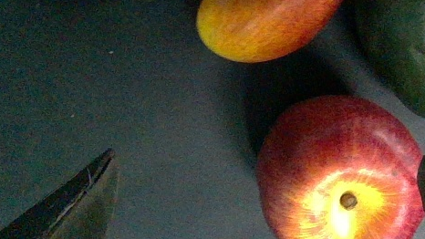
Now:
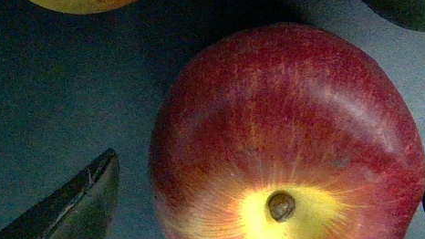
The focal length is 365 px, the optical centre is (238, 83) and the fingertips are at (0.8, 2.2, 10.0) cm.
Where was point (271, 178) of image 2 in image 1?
[357, 176]
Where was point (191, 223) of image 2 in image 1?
[303, 196]
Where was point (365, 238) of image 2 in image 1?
[396, 226]
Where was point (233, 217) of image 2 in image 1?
[327, 197]
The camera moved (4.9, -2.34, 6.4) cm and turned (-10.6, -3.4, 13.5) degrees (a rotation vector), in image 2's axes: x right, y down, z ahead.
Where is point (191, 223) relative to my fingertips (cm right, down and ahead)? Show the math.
Same point in image 1: (303, 196)
Lens distortion: small
With the camera's turn undone = (303, 196) rotated by (10.6, 3.4, -13.5) degrees = (339, 107)
Shift in x = 339 - 191 = 148 px
Pixels from centre = 339 - 238 = 101 px
Depth = (focal length · move right - pixels from centre · move ahead) / shift = (365 · 4.9 - 101 · 6.4) / 148 = (1788.5 - 646.4) / 148 = 1142.1 / 148 = 7.7 cm
Right of the camera = (x - centre x) · depth / focal length = (191 - 238) · 7.7 / 365 = -1.0 cm
Down from the camera = (y - centre y) · depth / focal length = (223 - 83) · 7.7 / 365 = 3.0 cm
Offset = (right, down, depth) - fingertips = (-1.0, 3.0, 7.7) - (0.8, 2.2, 10.0) = (-1.8, 0.8, -2.3) cm
Between the fingers? yes
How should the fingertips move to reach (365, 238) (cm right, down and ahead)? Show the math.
Same point in image 1: (396, 226)
Lens distortion: small
With the camera's turn undone = (396, 226) rotated by (10.6, 3.4, -13.5) degrees = (436, 114)
Shift in y = 114 - 238 = -124 px
Pixels from centre = 114 - 83 = 31 px
Depth = (focal length · move down - pixels from centre · move ahead) / shift = (365 · (-2.34) - 31 · 6.4) / (-124) = (-854.1 - 198.4) / (-124) = -1052.5 / (-124) = 8.5 cm
Right of the camera = (x - centre x) · depth / focal length = (365 - 238) · 8.5 / 365 = 3.0 cm
Down from the camera = (y - centre y) · depth / focal length = (238 - 83) · 8.5 / 365 = 3.6 cm
Offset = (right, down, depth) - fingertips = (3.0, 3.6, 8.5) - (0.8, 2.2, 10.0) = (2.2, 1.4, -1.5) cm
Between the fingers? maybe
